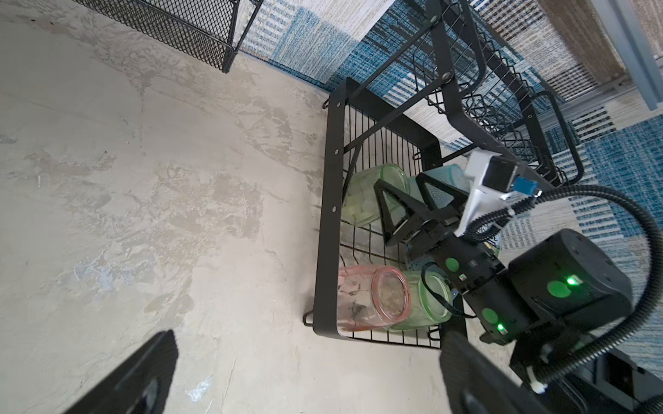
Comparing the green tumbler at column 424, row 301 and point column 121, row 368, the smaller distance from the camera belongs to point column 121, row 368.
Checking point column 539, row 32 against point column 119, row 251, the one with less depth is point column 119, row 251.
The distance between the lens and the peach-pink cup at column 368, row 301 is 33cm.
